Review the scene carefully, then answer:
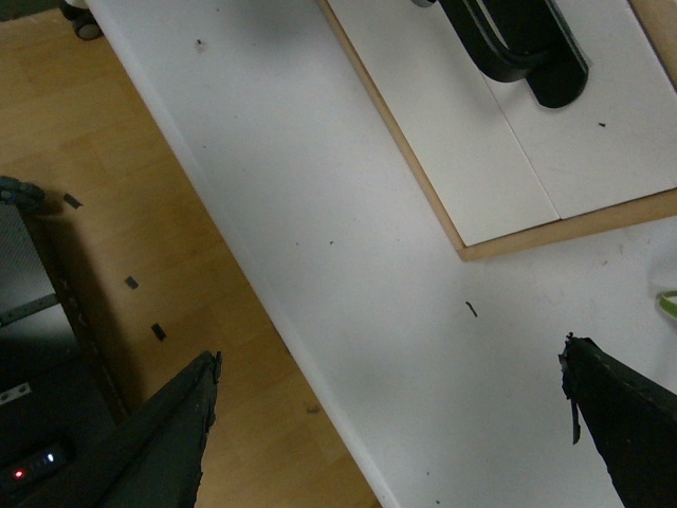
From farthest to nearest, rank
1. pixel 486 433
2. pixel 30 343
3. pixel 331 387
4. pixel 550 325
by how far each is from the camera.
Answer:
pixel 30 343 → pixel 550 325 → pixel 486 433 → pixel 331 387

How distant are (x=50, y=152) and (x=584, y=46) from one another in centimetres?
111.2

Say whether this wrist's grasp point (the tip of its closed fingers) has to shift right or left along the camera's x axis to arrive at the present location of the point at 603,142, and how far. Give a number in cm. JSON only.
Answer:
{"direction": "right", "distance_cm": 11.3}

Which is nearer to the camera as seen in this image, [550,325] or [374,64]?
[374,64]

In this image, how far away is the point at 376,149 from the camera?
1.125 feet

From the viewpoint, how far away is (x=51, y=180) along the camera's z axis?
0.957 meters

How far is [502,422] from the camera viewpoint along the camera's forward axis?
1.114 ft

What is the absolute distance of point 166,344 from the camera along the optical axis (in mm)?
981

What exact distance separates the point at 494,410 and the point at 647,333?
7.14 inches

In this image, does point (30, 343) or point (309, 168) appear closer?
point (309, 168)

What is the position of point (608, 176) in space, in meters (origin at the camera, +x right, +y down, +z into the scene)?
(0.127, -0.039, 0.197)

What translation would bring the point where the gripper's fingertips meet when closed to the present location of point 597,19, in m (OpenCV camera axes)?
(0.097, -0.120, 0.069)

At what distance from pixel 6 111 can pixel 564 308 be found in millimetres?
1182

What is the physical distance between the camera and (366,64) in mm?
329

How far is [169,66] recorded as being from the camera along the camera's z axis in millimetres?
309

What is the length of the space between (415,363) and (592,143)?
0.647 feet

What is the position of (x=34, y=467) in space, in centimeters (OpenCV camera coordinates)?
(-52.9, 36.1, 72.4)

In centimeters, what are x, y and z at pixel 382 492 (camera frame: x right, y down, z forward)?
(3.2, 17.1, 30.7)

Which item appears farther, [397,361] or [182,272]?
[182,272]

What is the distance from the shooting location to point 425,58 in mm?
267

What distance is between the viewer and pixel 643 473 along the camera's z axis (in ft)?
0.255

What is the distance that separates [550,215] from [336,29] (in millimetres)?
227

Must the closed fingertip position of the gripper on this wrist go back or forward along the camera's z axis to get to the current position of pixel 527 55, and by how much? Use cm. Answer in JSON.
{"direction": "forward", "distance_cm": 8.3}

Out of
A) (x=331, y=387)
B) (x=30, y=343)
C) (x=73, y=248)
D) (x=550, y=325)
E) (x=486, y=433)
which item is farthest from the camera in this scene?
(x=73, y=248)

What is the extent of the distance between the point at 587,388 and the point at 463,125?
21.0 cm

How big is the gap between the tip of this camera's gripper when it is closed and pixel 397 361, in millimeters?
232

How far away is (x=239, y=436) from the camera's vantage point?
1.003 m
